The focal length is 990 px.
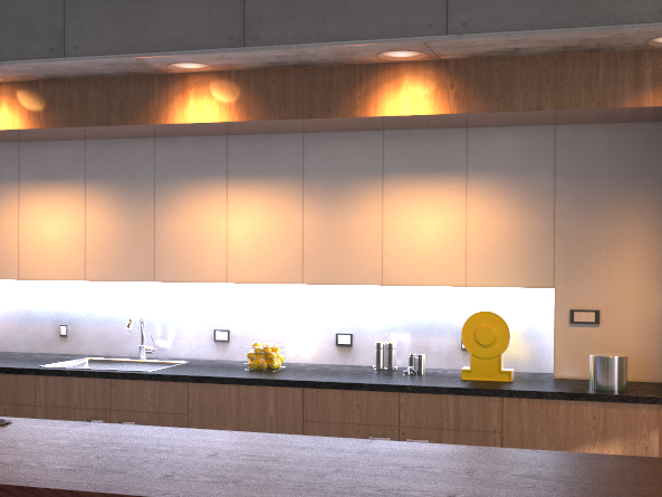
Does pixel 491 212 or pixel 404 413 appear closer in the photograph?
pixel 404 413

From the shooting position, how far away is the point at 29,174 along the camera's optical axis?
6.40 meters

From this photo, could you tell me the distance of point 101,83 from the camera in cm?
564

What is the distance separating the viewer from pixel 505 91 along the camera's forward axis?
16.3 ft

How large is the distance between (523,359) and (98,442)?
106 inches

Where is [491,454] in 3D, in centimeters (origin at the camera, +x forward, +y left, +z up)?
(375, -61, -78)

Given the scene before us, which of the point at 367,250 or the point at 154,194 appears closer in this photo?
the point at 367,250

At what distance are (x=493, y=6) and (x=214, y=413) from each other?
2.60 metres

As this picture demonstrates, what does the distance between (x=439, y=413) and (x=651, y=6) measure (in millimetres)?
2203

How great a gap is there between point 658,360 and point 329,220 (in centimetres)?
199

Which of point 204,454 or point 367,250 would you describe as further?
point 367,250

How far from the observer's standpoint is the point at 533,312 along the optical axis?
5.69 meters

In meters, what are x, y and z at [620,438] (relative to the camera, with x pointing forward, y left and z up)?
(4.79, -1.41, -0.92)

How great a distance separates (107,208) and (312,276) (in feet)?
4.65

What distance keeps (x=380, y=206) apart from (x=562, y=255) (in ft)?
3.50

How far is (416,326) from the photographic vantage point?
5885 mm

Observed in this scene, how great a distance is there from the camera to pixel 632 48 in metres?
4.76

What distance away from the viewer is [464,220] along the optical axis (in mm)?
5568

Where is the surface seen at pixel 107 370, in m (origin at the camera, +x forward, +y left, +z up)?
(5.68, 1.28, -0.70)

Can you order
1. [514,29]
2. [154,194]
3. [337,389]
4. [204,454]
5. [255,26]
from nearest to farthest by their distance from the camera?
[204,454], [514,29], [255,26], [337,389], [154,194]

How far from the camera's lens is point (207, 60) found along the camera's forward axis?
5136 millimetres

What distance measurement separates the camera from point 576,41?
462 centimetres

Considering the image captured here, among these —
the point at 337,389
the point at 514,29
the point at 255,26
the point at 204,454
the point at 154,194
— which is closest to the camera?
the point at 204,454
